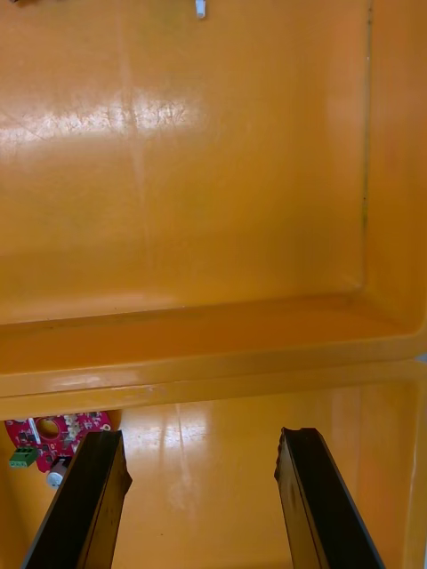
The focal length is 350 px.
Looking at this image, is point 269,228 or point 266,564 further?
point 266,564

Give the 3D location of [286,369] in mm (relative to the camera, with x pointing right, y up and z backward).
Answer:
(47, -53, -200)

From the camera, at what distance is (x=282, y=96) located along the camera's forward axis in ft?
0.722

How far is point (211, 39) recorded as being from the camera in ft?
0.690

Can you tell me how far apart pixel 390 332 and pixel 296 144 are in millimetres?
131

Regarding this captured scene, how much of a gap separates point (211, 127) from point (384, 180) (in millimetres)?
114

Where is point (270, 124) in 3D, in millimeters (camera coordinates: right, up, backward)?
(42, 97, -224)

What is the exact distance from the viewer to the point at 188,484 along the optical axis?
300mm

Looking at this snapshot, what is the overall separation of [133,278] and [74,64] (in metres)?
0.140

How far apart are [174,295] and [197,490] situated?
0.180 meters

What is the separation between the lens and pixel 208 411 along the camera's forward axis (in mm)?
281

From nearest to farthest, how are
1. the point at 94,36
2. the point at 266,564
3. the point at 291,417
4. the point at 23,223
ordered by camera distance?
the point at 94,36 < the point at 23,223 < the point at 291,417 < the point at 266,564

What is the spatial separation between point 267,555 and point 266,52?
416 mm

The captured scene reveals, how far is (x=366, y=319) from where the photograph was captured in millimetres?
216

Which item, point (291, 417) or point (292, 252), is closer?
point (292, 252)

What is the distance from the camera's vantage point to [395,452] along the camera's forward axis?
0.782 ft

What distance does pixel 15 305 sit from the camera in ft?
0.826

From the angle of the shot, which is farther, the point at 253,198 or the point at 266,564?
the point at 266,564

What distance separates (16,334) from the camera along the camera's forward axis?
9.52 inches

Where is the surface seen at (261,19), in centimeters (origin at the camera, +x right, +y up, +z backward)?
(3.4, 15.5, -20.8)

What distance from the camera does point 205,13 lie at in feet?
0.677

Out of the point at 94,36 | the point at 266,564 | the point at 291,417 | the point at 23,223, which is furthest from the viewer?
the point at 266,564

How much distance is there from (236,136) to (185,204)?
0.180 ft
